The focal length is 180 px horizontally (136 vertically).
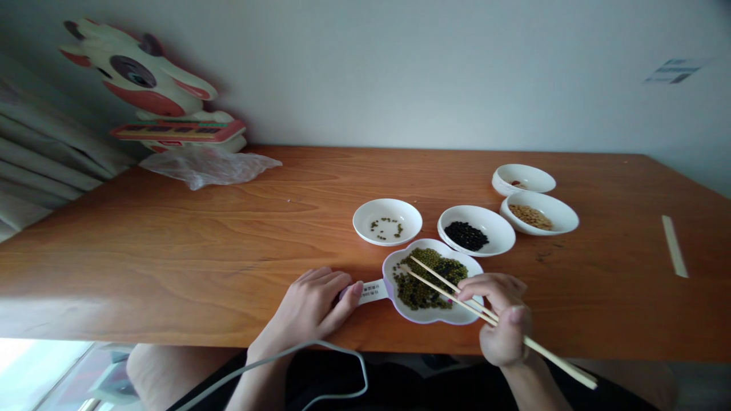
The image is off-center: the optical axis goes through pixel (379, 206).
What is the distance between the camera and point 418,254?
0.305m

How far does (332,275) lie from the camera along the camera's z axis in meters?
0.249

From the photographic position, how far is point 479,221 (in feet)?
1.078

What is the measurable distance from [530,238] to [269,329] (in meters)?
0.452

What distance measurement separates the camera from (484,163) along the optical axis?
50.8 cm

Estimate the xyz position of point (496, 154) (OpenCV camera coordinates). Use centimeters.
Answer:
(35.9, -21.2, 54.4)

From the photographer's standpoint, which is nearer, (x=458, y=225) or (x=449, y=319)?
(x=449, y=319)

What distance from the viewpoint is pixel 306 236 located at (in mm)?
335

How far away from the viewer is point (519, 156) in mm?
545

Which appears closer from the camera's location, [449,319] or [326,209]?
[449,319]

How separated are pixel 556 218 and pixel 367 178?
0.402 metres

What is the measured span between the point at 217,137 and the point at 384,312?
601 millimetres

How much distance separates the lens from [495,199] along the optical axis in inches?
16.38

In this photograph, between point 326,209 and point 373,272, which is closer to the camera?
point 373,272

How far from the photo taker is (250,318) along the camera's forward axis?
0.800 ft

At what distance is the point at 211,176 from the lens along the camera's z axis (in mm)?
419

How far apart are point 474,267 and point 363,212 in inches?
8.30

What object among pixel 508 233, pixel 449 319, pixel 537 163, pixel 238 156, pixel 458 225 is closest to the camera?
pixel 449 319

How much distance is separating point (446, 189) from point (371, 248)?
0.263 m

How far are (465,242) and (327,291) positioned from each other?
9.70 inches

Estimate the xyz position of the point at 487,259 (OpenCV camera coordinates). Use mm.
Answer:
(192, 127, 316)

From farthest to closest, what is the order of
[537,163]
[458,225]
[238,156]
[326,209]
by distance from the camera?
[537,163] > [238,156] > [326,209] > [458,225]

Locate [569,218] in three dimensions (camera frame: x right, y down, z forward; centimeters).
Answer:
(33.6, 2.8, 31.2)
